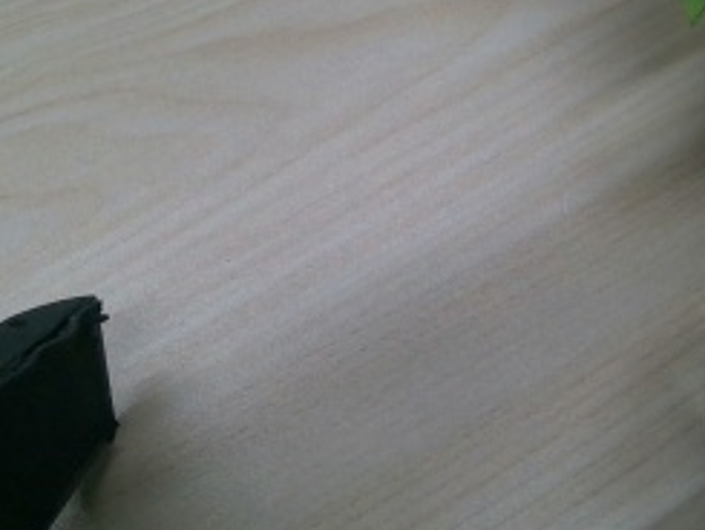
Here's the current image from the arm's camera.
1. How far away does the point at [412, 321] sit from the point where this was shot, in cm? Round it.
10 cm
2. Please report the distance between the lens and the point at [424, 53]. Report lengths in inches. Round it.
5 in
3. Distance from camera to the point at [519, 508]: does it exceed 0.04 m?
Yes
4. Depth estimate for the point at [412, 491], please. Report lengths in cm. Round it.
9 cm
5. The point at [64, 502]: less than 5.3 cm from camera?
No
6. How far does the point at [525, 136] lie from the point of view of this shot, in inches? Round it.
5 in
